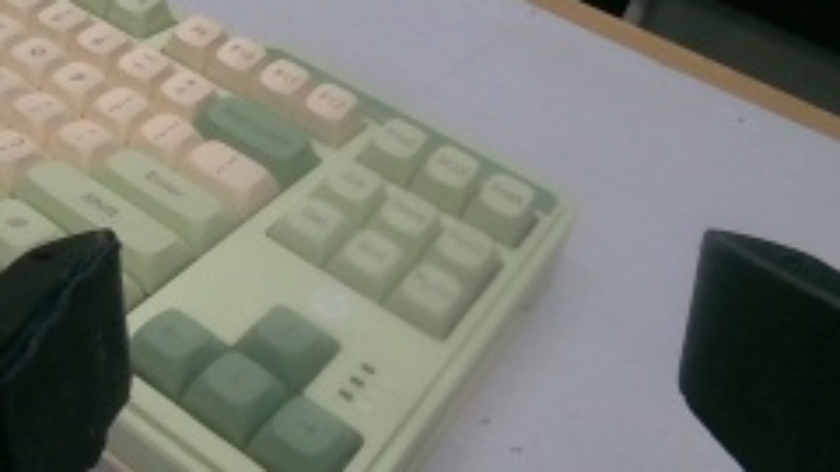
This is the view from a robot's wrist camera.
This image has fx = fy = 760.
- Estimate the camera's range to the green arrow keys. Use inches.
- 7 inches.
